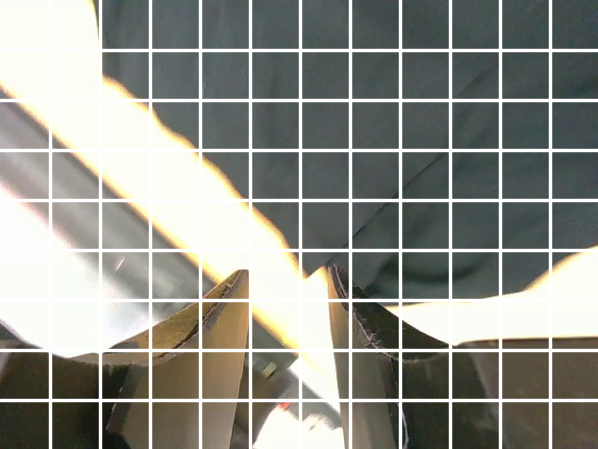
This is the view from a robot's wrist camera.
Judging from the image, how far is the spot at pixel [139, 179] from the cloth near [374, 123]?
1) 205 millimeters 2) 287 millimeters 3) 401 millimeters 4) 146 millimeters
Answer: 1
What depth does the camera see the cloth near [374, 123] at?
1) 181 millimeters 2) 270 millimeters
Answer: 1
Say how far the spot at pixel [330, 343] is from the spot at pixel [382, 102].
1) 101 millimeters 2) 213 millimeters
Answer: 2
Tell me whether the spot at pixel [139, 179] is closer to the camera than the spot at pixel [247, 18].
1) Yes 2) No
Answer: 2
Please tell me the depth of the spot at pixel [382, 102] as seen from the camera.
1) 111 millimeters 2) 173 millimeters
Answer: 2
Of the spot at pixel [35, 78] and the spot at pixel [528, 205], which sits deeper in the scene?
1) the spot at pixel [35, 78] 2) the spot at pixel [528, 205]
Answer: 1
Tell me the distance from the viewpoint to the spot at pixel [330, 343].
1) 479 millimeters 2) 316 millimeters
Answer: 2
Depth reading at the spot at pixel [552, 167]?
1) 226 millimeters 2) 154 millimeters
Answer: 2
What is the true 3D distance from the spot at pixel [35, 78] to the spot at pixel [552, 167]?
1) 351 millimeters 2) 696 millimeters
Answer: 1
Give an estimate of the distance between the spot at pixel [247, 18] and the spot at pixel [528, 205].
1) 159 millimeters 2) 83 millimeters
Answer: 1
